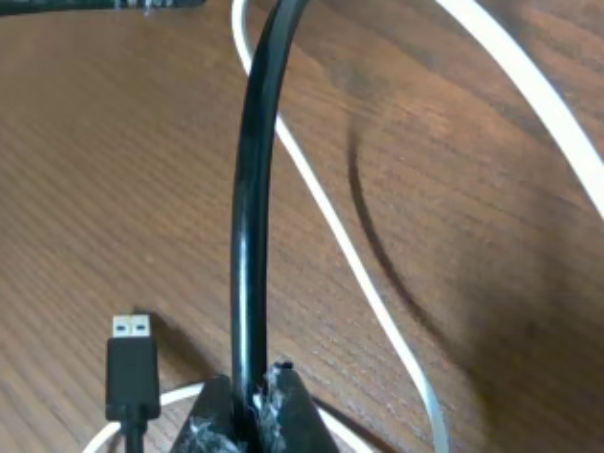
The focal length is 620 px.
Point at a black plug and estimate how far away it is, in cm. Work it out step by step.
Pixel: (135, 407)
Edges: (106, 413), (158, 413)
Size in pixels = 158 - 106 = 52 px
Actual size ~ 1.4 cm
Depth = focal length * actual size / size in pixels = 620 * 1.4 / 52 = 16.7 cm
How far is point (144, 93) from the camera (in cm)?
23.3
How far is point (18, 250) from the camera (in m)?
0.228
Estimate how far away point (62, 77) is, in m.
0.249
